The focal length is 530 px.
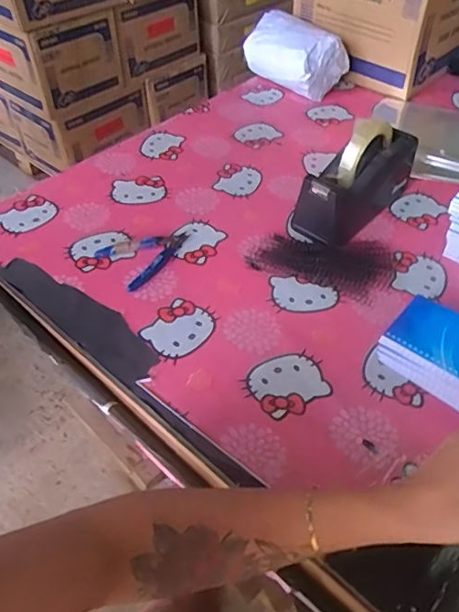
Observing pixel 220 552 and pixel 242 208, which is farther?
pixel 242 208

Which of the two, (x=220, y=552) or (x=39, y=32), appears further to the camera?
(x=39, y=32)

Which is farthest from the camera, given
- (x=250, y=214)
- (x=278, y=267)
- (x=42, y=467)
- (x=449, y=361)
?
(x=42, y=467)

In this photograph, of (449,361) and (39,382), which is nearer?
(449,361)

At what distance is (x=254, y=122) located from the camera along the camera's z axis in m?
0.971

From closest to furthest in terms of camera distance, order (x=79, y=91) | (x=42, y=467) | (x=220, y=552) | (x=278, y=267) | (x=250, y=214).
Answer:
(x=220, y=552) → (x=278, y=267) → (x=250, y=214) → (x=42, y=467) → (x=79, y=91)

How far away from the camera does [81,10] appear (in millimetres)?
1894

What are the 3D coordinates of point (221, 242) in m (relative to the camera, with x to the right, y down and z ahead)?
(-0.011, -0.089, 0.739)

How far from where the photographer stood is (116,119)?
2.289m

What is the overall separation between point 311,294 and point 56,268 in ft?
1.105

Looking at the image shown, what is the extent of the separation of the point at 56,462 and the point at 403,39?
1.333m

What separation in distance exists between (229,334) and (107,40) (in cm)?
183.1

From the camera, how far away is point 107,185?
2.726 feet

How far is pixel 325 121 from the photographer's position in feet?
3.207

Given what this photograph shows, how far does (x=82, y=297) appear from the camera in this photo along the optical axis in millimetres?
669

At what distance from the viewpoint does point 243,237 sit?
0.743 m

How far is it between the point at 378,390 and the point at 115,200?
1.582 feet

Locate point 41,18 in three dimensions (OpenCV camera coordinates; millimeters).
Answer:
(-645, -987, 1796)

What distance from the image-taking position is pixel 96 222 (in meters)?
0.768

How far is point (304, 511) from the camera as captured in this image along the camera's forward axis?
1.277 feet

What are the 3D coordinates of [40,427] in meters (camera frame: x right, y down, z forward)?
(-0.548, 0.352, 1.587)

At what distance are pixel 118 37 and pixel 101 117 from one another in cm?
32.5

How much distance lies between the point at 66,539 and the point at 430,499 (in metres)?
0.258
